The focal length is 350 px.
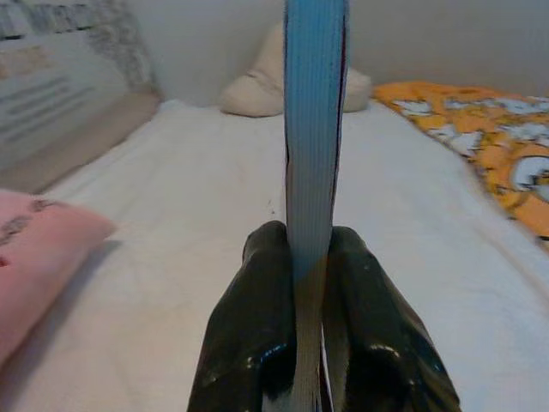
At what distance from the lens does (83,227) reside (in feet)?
1.319

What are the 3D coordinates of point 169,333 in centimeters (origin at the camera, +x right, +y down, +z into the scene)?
(-10.9, 12.2, 34.0)

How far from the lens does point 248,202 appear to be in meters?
0.576

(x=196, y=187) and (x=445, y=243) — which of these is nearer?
(x=445, y=243)

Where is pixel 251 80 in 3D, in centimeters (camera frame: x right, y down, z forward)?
(-8.5, -37.6, 101.4)

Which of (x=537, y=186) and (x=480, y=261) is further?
(x=537, y=186)

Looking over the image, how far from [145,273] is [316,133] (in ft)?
1.302

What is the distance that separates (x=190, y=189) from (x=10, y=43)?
15.57 inches

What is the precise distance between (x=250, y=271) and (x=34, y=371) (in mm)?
339

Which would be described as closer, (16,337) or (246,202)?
(16,337)

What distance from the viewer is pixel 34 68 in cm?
64.0

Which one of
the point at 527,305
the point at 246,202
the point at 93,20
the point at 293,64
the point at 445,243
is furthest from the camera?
the point at 93,20

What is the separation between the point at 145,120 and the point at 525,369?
3.299 ft

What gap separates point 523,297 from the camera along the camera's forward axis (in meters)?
0.373

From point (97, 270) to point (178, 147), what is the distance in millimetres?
450

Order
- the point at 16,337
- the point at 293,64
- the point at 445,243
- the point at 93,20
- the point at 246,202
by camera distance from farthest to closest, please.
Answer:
1. the point at 93,20
2. the point at 246,202
3. the point at 445,243
4. the point at 16,337
5. the point at 293,64

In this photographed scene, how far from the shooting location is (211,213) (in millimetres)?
547

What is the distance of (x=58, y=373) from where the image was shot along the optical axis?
303mm

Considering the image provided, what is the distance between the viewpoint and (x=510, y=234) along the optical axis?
0.472 metres

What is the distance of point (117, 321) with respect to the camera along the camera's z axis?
0.354 metres

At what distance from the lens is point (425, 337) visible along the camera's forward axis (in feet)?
0.211

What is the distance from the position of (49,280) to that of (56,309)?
0.053 metres

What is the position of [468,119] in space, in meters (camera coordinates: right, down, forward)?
(0.481, -0.229, 0.891)
